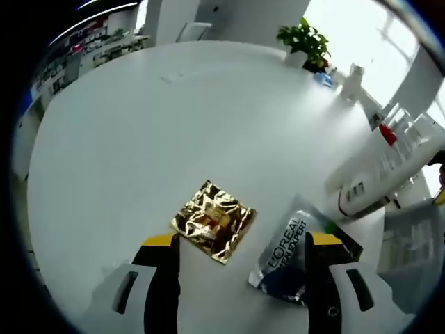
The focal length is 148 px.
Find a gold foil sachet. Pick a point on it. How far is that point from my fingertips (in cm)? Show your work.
Where the fingertips would meet: at (233, 228), depth ~ 12.4 cm
Gold foil sachet: at (214, 220), depth ~ 13.4 cm
Ahead = object depth - fingertip depth = 13.4 - 12.4 = 1.0 cm
Right of the fingertips ~ -1.9 cm
Down from the fingertips ~ -0.4 cm
Total distance = sqrt(ahead**2 + right**2 + down**2) = sqrt(1.0**2 + (-1.9)**2 + (-0.4)**2) = 2.2 cm
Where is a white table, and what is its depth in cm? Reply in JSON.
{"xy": [173, 126], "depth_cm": 18.7}
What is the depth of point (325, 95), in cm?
48.9
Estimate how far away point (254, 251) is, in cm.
12.5
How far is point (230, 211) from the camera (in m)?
0.142
